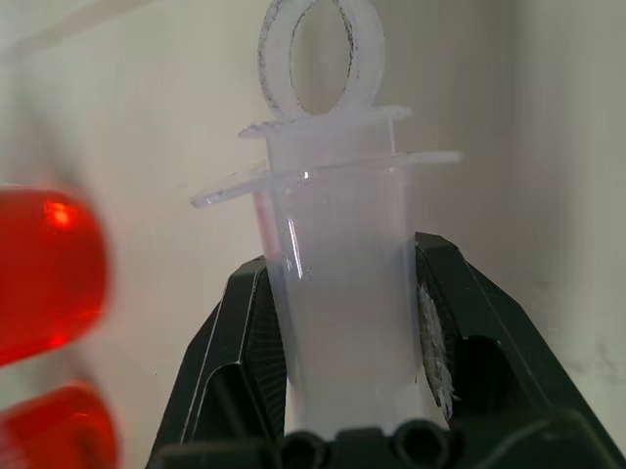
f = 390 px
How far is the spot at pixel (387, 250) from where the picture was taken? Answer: 7.7 cm
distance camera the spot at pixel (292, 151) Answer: 7.5 cm
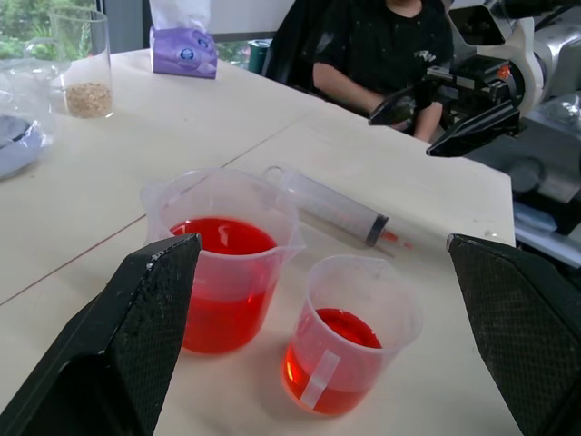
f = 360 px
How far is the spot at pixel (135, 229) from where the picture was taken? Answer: 33.6 cm
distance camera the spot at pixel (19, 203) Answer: 32.6 cm
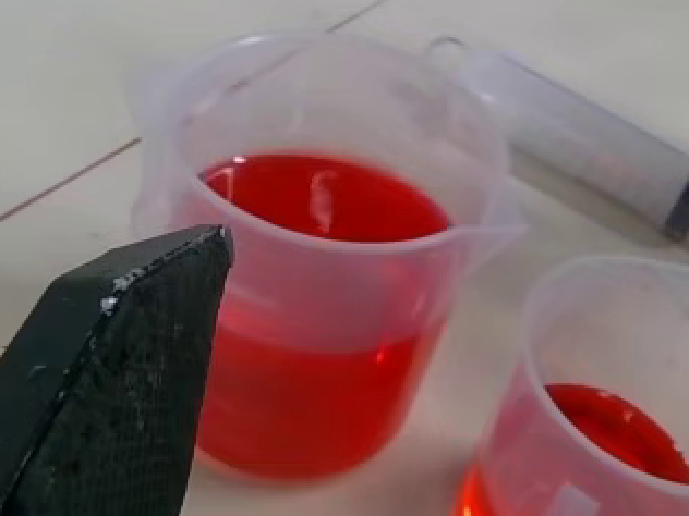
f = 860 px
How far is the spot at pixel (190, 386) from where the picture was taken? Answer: 9.1 cm
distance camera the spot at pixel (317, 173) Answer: 27.9 cm
